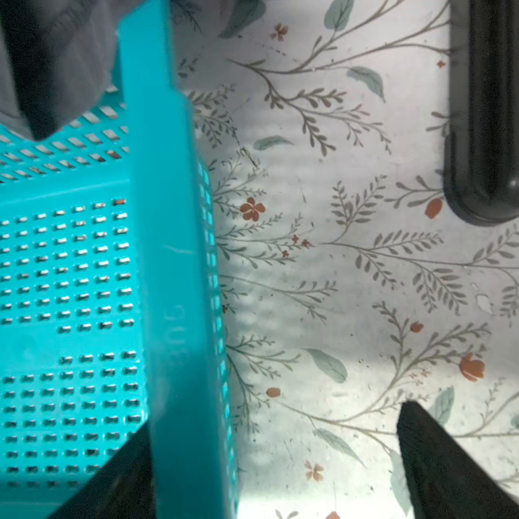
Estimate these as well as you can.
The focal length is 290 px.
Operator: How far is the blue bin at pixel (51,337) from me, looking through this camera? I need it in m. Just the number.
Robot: 0.182
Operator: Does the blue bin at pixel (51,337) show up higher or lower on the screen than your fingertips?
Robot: higher
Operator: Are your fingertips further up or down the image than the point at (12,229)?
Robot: down
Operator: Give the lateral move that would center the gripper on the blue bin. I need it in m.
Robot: left 0.153
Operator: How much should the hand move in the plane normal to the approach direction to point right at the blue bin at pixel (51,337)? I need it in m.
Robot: left 0.153; down 0.038
